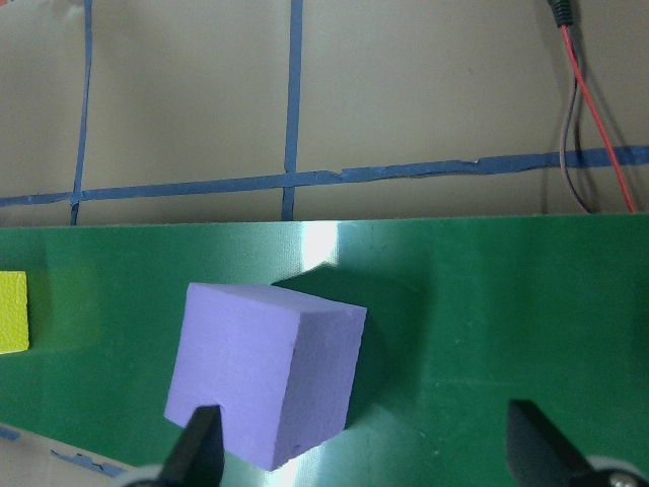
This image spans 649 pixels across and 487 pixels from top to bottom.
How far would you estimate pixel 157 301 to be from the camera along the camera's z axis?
11.38 inches

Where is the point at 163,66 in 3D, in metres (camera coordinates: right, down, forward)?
(-0.143, -0.153, 0.407)

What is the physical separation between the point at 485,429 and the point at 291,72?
26.5cm

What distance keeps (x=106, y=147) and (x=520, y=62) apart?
0.357m

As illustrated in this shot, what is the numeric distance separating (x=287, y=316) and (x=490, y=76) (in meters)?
0.191

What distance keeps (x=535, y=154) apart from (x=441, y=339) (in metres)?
0.122

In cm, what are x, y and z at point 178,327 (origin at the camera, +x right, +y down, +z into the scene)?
(-8.9, 5.0, 27.9)

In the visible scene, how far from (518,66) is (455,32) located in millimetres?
45

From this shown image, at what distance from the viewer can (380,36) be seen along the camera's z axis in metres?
0.308

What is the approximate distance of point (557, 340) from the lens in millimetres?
184

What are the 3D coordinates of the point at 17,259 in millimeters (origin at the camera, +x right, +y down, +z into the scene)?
(-239, 13, 359)

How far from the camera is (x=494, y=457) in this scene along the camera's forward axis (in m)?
0.191

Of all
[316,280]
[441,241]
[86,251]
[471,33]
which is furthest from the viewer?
[86,251]

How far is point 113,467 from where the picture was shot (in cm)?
39.6

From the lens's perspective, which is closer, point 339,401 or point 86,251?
point 339,401

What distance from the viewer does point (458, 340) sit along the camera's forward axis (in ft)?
0.664

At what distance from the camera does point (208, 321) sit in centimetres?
19.5

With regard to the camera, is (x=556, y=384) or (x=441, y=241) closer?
(x=556, y=384)

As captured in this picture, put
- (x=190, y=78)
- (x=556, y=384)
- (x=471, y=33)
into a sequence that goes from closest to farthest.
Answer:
(x=556, y=384), (x=471, y=33), (x=190, y=78)

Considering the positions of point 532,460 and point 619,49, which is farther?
point 619,49

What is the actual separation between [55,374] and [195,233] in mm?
155

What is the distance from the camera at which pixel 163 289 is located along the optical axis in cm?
28.8

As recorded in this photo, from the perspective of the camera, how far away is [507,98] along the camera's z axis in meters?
0.267
